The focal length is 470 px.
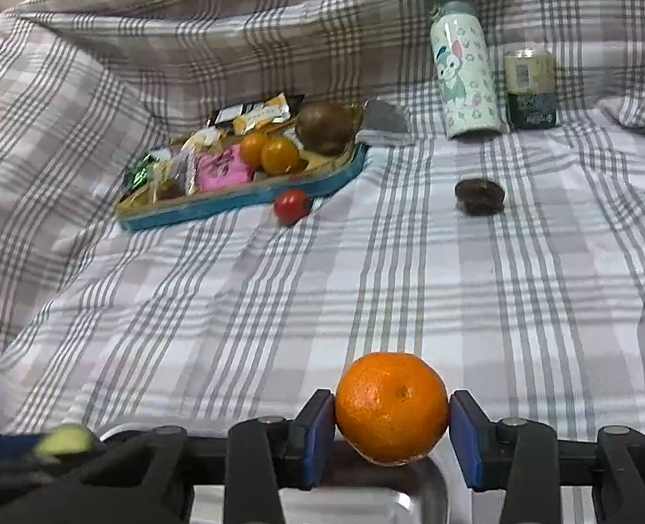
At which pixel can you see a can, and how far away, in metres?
[531, 90], 0.463 metres

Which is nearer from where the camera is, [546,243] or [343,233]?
[546,243]

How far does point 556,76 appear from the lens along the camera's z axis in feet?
1.566

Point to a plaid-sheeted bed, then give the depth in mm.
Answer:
(446, 289), 321 mm

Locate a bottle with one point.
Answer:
(465, 69)

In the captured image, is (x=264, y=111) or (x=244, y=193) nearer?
(x=244, y=193)

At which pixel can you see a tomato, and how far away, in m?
(291, 206), 0.437 m

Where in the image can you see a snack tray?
(252,198)

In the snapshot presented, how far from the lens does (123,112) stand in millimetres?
634

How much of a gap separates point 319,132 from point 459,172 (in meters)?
0.154

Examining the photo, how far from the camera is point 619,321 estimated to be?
0.826ft

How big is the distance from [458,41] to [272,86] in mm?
275

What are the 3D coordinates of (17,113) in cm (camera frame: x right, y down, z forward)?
(-42.2, -20.3, 51.4)

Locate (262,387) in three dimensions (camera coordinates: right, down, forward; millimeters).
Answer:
(-41, 81, 297)

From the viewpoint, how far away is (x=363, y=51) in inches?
23.27

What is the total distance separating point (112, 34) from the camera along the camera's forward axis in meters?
0.581

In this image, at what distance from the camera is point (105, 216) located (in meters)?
0.572

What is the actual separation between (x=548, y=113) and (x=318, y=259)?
32.1 cm

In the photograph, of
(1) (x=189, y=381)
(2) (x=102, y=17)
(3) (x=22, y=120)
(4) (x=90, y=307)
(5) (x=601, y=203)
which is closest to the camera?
(1) (x=189, y=381)

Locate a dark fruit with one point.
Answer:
(479, 196)

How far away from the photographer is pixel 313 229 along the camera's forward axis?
1.406 ft

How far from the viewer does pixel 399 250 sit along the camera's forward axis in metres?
0.371

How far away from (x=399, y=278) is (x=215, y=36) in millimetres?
422
